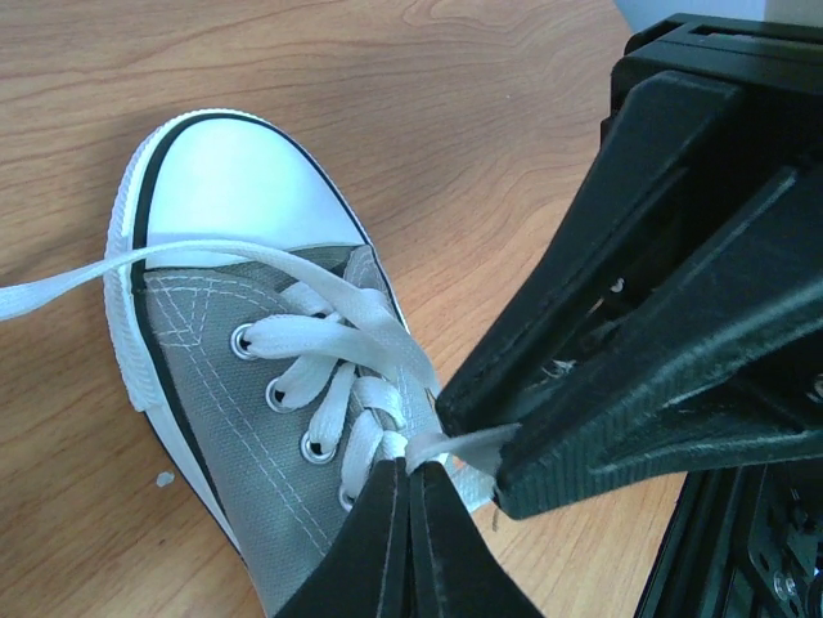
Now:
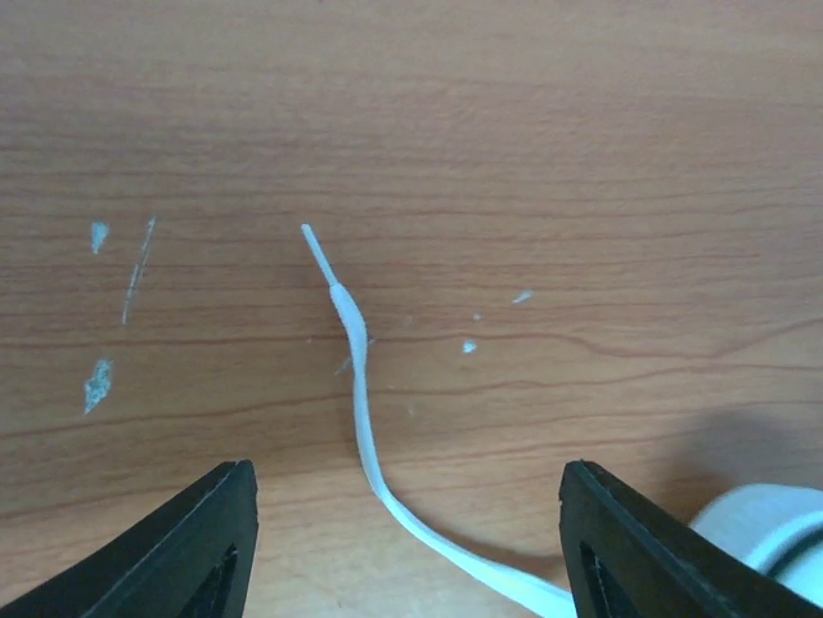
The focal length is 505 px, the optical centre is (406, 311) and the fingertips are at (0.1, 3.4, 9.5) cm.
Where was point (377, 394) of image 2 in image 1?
out of view
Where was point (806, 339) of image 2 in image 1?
[218, 41]
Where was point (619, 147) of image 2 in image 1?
out of view
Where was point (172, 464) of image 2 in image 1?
out of view
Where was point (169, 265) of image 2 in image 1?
out of view
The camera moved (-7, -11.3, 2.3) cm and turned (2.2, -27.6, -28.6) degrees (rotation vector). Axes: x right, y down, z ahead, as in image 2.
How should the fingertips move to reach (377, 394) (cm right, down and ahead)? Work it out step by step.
Match in image 1: out of view, so can't triangulate
Depth by eye ≈ 14.5 cm
Right of the camera = (x - centre x) * depth / focal length = (377 - 406) * 14.5 / 505 = -0.8 cm
Down from the camera = (y - centre y) * depth / focal length = (394 - 311) * 14.5 / 505 = 2.4 cm
From the fingertips = (right, down, depth) - fingertips = (-0.8, 2.4, 14.5) - (0.1, 3.4, 9.5) = (-0.9, -1.0, 5.0) cm
Between the fingers? no
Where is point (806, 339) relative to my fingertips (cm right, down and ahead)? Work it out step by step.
Match in image 1: (218, 41)
Lens distortion: small
Corrected for the turn = (218, 41) rotated by (-2.2, 27.6, 28.6) degrees = (605, 68)
Parallax in y = 68 - 339 = -271 px
Pixels from centre = 68 - 311 = -243 px
Depth = (focal length * move down - pixels from centre * move ahead) / parallax = (505 * (-11.3) - (-243) * 2.3) / (-271) = (-5706.5 - (-558.9)) / (-271) = -5147.6 / (-271) = 19.0 cm
Right of the camera ≈ 15.3 cm
Down from the camera ≈ 1.0 cm
From the fingertips = (right, down, depth) - fingertips = (15.3, 1.0, 19.0) - (0.1, 3.4, 9.5) = (15.2, -2.4, 9.5) cm
Between the fingers? no
